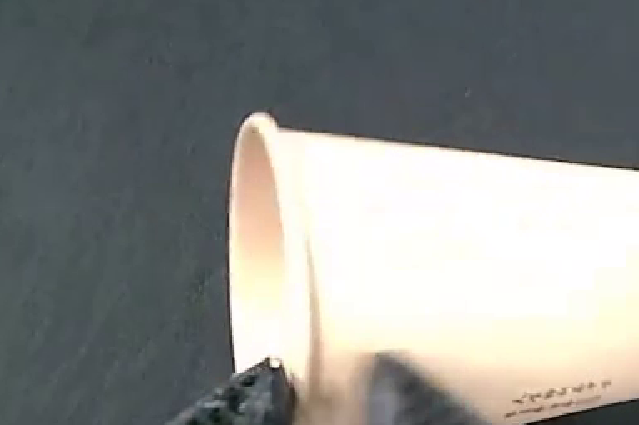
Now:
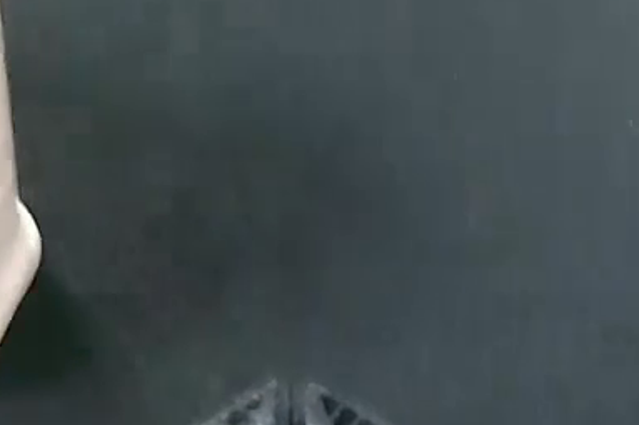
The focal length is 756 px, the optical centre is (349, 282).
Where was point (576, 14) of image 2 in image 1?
out of view
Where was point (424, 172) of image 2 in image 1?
out of view
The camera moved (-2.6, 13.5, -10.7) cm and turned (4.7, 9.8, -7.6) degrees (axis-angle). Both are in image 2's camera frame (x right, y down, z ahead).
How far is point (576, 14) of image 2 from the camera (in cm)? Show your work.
Match in image 1: out of view, so can't triangulate
Estimated depth ≈ 34.7 cm
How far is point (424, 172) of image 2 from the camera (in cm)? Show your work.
Match in image 1: out of view, so can't triangulate
Estimated depth ≈ 27.7 cm
